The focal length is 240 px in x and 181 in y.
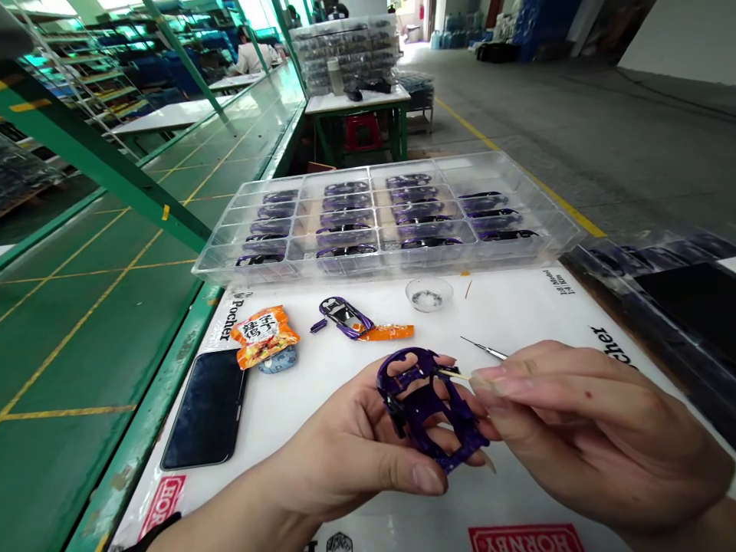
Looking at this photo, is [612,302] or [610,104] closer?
[612,302]

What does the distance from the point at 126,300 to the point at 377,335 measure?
0.516 meters

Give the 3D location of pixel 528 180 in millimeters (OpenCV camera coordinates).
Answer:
(288, -227, 428)

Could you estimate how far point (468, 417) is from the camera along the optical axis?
0.150 meters

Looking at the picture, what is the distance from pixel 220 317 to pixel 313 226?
10.74 inches

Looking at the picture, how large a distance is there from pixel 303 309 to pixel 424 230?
27.1cm

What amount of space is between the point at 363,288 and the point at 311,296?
9.2 cm

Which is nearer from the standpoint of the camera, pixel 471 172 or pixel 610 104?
pixel 471 172

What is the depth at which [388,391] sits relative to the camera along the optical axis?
5.72 inches

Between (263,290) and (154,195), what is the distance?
24.5cm

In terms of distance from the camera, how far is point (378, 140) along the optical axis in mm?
2330

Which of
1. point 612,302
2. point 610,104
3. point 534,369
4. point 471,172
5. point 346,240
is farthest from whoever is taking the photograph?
point 610,104

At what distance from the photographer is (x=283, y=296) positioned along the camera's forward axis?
431 millimetres

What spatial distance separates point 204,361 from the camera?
1.177 ft

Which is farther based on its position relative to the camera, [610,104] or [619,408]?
[610,104]

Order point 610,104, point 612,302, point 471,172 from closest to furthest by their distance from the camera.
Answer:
point 612,302 < point 471,172 < point 610,104

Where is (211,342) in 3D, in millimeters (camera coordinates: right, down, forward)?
(-242, 137, 380)

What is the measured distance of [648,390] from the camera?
0.094 m

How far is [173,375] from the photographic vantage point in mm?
356

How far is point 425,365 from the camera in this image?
155 mm

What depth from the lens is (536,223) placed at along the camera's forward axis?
409mm

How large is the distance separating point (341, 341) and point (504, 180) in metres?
0.523

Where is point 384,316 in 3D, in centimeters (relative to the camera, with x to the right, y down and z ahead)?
(2.7, 8.4, 37.2)
